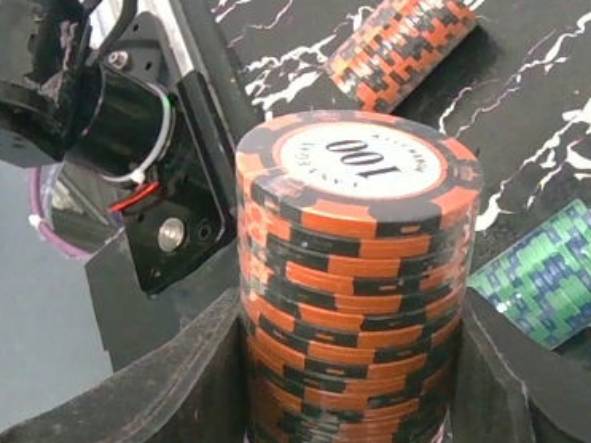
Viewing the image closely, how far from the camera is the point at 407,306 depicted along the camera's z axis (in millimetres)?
103

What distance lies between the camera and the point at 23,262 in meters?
0.498

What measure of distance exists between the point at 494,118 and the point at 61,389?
0.305 metres

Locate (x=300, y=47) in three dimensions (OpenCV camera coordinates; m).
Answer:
(0.004, -0.099, 0.394)

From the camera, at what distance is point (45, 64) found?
0.339m

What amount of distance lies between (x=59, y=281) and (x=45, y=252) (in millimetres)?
30

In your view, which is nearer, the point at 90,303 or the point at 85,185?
the point at 90,303

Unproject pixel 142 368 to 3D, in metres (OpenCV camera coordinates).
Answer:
(-0.021, 0.021, 0.100)

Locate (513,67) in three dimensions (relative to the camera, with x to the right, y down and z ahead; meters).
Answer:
(0.100, -0.070, 0.306)

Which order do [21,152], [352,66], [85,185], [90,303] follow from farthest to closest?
[85,185] → [90,303] → [21,152] → [352,66]

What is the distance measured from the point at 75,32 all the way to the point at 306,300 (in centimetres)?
29.3

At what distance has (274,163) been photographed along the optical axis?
108 mm

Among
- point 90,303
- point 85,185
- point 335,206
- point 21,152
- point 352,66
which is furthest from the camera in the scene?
point 85,185

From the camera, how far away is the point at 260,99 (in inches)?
15.79

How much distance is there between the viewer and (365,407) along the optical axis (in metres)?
0.112

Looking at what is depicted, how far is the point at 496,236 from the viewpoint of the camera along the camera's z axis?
0.291 m

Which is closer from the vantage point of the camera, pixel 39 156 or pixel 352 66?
pixel 352 66

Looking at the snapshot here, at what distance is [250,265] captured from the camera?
11.1 centimetres

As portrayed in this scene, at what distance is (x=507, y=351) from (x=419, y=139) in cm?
3.8

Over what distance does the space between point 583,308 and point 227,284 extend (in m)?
0.202

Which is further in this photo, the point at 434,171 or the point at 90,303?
the point at 90,303

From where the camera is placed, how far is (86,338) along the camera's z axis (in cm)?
43.6

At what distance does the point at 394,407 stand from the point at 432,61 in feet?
0.753
